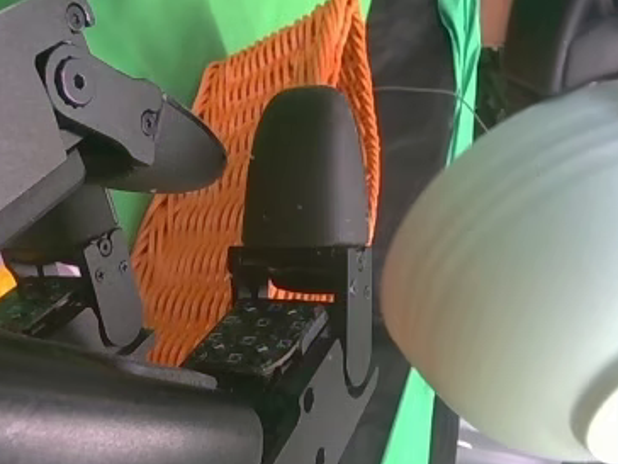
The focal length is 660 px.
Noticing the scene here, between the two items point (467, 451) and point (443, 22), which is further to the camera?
point (467, 451)

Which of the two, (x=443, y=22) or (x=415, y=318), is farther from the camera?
(x=443, y=22)

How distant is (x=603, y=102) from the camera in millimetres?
275

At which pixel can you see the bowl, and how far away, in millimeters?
(571, 293), 241 millimeters

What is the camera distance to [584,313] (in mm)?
239

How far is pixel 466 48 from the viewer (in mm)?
1261

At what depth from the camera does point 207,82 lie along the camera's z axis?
0.389 m

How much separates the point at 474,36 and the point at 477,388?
44.69 inches

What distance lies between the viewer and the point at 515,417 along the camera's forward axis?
25.8cm

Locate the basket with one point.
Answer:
(213,189)

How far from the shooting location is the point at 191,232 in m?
0.310

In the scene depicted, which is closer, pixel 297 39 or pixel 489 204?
pixel 489 204

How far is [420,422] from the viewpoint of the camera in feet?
3.181

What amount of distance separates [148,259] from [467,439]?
156.8cm

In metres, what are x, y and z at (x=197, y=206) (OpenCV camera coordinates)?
(-0.054, -0.012, 0.320)

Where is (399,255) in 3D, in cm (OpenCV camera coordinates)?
(4.0, 1.1, 29.5)

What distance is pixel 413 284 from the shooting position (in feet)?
0.922

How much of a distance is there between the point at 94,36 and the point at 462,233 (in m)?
0.180

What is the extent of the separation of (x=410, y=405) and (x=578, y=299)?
0.725m
